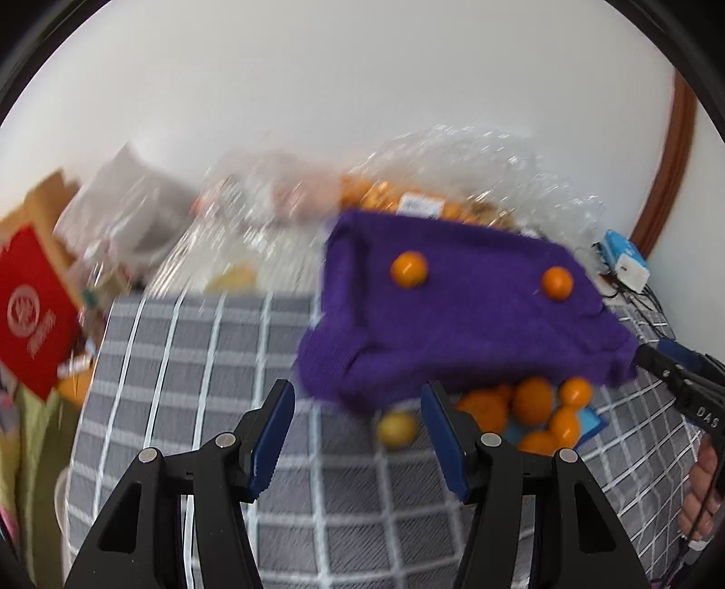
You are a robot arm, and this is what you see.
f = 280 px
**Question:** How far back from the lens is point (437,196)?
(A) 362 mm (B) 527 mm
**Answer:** (A) 362 mm

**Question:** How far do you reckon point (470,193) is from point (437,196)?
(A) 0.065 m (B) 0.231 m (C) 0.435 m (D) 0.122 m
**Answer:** (A) 0.065 m

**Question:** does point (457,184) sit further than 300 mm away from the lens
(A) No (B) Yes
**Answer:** (B) Yes

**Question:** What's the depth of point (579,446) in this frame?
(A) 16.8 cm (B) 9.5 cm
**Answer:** (A) 16.8 cm

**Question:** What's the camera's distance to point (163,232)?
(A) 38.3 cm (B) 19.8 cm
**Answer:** (A) 38.3 cm

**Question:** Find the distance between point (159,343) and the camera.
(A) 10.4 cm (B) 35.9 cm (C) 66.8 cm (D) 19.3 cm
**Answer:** (D) 19.3 cm

